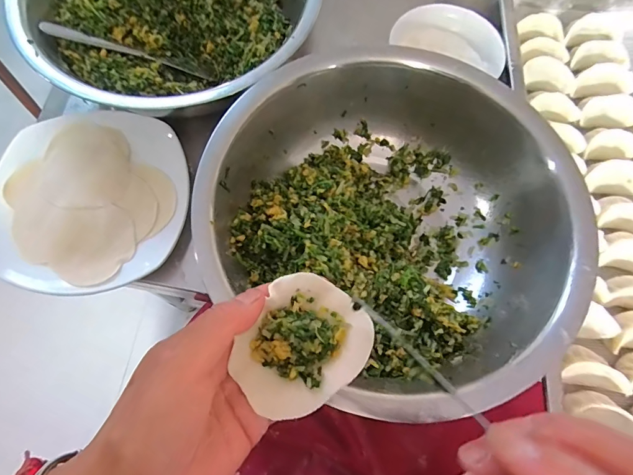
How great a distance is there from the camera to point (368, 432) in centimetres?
36.1

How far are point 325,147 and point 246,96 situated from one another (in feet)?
0.346

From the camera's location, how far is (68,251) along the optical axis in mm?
308

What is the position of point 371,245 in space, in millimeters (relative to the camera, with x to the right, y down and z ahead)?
(45, 7, 321)

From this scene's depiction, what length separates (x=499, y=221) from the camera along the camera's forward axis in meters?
0.349

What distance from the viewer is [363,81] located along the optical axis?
341 mm

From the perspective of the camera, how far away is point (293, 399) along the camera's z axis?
0.204 m

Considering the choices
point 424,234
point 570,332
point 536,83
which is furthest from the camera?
point 536,83

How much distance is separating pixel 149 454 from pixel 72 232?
9.46 inches

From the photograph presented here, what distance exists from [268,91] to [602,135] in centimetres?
32.1

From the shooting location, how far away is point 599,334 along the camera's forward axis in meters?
0.333

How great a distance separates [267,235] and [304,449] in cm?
23.9

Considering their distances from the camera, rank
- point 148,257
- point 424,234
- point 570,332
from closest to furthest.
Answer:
1. point 570,332
2. point 148,257
3. point 424,234

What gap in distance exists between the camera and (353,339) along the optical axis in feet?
0.705

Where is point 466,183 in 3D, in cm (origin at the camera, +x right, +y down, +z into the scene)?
(14.0, -5.2, 37.1)

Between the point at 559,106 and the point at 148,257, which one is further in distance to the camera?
the point at 559,106

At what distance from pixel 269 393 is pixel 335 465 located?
231mm

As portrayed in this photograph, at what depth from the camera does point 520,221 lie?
0.332 m

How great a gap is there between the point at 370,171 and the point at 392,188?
28 millimetres

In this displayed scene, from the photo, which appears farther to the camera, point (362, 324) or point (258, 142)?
point (258, 142)

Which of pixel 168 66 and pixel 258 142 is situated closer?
pixel 258 142

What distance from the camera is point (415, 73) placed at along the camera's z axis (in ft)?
1.094

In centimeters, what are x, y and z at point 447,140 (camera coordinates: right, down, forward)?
(12.2, -9.1, 36.7)
